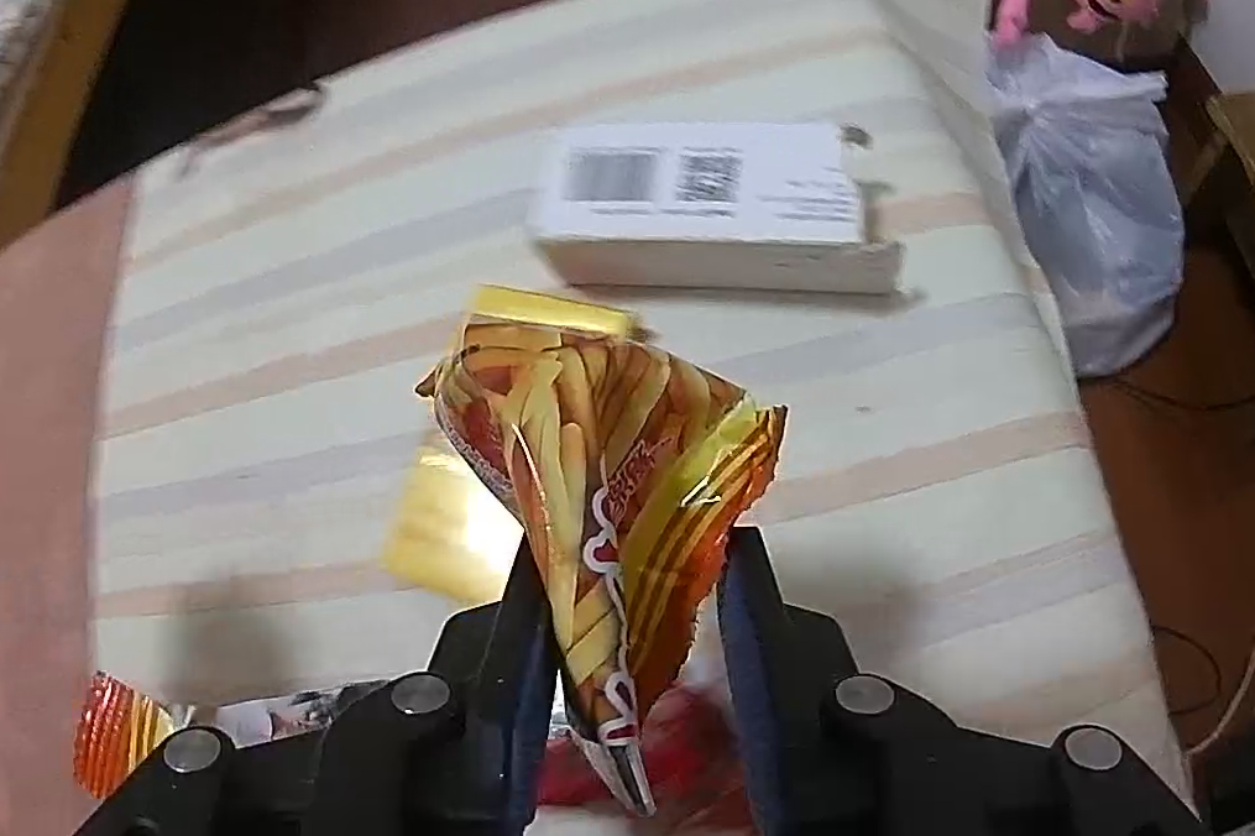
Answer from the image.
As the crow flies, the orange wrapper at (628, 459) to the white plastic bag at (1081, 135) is 0.610 metres.
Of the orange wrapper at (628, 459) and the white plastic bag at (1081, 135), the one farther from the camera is the white plastic bag.
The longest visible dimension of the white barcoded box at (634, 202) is 0.098 metres.
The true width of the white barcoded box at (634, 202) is 0.050 metres.
